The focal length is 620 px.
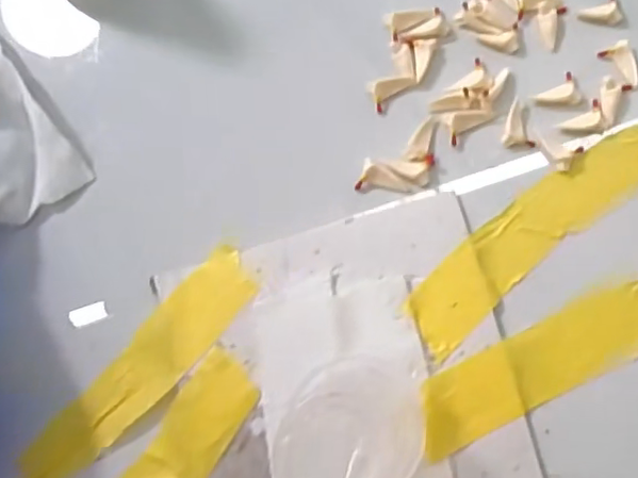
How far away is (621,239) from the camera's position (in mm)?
179

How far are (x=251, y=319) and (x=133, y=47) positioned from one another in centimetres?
10.3

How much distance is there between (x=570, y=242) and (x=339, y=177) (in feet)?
0.246

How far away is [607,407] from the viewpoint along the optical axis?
0.176 metres

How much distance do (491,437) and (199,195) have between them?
0.115 m

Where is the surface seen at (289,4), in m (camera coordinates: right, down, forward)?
(-0.011, -0.083, 0.215)

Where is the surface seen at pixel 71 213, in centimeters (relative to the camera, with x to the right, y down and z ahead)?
(-7.6, -1.0, 21.7)

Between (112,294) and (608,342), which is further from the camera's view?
(112,294)

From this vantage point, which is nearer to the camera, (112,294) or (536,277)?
(536,277)

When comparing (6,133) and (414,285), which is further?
(6,133)

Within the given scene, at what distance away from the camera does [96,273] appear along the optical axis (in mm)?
218

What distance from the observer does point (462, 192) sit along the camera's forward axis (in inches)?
7.56

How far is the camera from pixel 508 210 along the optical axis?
188 millimetres

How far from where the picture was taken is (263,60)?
211 millimetres

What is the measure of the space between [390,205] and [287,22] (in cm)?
7.6

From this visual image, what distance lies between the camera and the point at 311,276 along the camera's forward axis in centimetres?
19.6

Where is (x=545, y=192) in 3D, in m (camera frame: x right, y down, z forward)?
(0.071, -0.014, 0.186)

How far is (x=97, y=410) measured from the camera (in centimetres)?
20.7

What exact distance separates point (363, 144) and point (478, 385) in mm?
81

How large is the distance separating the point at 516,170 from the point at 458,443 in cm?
8.1

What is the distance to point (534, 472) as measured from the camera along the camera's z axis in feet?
0.578
